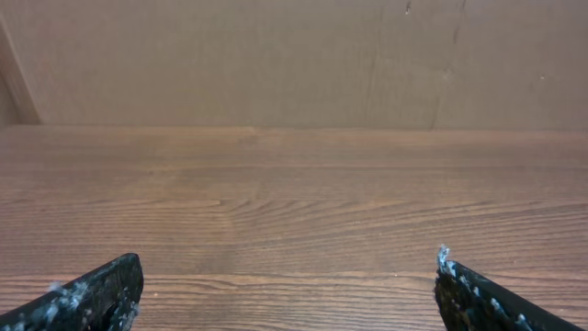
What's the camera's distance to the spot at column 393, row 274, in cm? ~30.1 centimeters
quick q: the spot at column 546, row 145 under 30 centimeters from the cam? Nope
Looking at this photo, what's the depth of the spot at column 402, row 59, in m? ~0.564 meters
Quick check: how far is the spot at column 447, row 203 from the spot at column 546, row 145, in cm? ~33.1 centimeters
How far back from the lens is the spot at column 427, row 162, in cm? ~50.3 centimeters
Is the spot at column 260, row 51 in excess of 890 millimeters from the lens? Nope
